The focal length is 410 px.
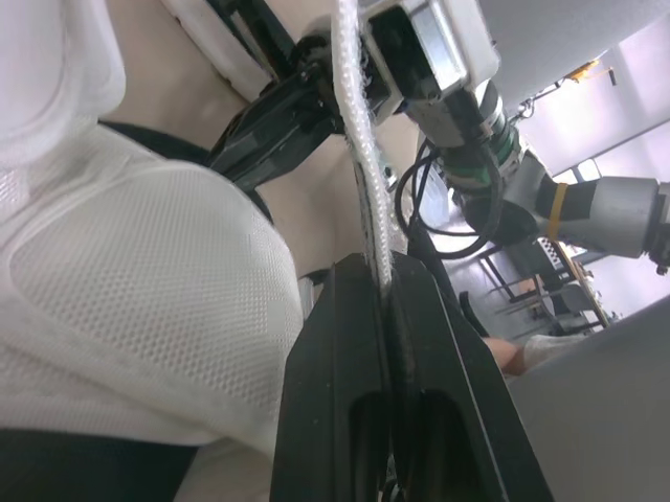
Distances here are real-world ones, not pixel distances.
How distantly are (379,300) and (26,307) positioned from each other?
0.064 meters

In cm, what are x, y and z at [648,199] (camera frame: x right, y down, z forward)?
(23.3, -3.9, 30.5)

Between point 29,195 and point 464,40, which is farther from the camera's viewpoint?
point 464,40

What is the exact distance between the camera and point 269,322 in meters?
0.106

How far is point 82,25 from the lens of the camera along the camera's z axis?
8.6 centimetres

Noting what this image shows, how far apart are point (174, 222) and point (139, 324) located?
0.037 meters

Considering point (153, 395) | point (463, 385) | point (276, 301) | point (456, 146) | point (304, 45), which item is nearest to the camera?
point (463, 385)

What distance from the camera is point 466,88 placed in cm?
17.4

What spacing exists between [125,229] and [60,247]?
0.016 m

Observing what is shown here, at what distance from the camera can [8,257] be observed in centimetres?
7.7

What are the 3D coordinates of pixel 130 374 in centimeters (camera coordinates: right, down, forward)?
(-3.9, 2.4, 7.8)

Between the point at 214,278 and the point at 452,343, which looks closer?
the point at 452,343

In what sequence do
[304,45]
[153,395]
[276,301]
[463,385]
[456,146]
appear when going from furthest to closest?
[456,146] > [304,45] > [276,301] > [153,395] > [463,385]

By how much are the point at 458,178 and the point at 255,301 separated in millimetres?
270

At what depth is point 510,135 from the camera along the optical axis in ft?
1.032

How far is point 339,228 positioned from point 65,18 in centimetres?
25.2

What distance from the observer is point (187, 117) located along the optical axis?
23.4 cm

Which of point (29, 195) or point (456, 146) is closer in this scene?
point (29, 195)

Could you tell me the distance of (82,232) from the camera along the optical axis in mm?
91

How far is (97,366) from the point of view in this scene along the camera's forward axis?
7.6 centimetres

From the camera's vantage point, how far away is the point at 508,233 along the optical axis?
1.202ft

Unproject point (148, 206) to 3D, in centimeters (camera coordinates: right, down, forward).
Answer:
(-5.1, -1.2, 11.1)

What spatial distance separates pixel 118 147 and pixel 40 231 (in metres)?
0.048
